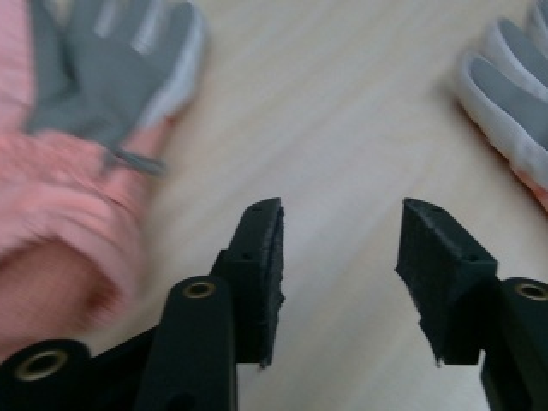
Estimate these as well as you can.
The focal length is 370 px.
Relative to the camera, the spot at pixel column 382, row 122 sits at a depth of 0.21 m.
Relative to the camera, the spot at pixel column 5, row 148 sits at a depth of 0.16 m.
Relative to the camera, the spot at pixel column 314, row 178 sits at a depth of 0.19 m.
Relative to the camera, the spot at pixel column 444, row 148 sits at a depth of 0.20 m.
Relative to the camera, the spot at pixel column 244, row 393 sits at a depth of 0.15 m.
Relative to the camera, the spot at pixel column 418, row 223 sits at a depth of 0.09 m.
